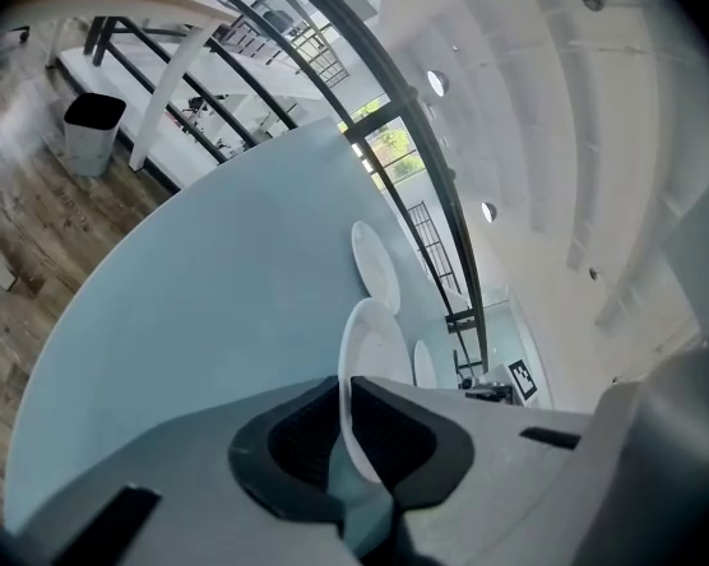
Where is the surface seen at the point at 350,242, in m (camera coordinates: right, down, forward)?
(-0.006, -0.056, 0.265)

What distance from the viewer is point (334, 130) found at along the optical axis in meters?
0.43

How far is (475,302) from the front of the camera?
1234 millimetres

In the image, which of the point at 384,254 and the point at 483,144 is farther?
the point at 483,144

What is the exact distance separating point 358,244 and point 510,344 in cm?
633.1

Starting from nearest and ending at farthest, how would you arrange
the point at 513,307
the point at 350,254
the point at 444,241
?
the point at 350,254 → the point at 513,307 → the point at 444,241

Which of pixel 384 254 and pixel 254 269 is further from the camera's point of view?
pixel 384 254

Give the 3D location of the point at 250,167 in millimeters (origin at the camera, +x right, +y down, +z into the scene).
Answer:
(-89, -102, 141)

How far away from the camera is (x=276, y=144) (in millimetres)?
184

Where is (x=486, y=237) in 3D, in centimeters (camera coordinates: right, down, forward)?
(378.9, -129.1, 494.1)

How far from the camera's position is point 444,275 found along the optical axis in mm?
5299

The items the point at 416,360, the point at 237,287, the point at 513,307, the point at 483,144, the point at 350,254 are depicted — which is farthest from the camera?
the point at 513,307

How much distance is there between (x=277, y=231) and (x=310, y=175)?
0.13 m

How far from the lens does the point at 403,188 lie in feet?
20.31

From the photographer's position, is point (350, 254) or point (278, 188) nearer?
point (278, 188)

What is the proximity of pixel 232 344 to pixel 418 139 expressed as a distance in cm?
78.9

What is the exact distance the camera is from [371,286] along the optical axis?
26.3 centimetres

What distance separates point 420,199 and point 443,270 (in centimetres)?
266.6

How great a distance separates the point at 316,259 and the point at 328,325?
0.07 m

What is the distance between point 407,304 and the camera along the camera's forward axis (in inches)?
16.86

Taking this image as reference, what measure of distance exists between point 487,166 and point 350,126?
19.241 ft

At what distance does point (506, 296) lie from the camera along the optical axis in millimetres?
4867

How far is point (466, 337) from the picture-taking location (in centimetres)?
504.9
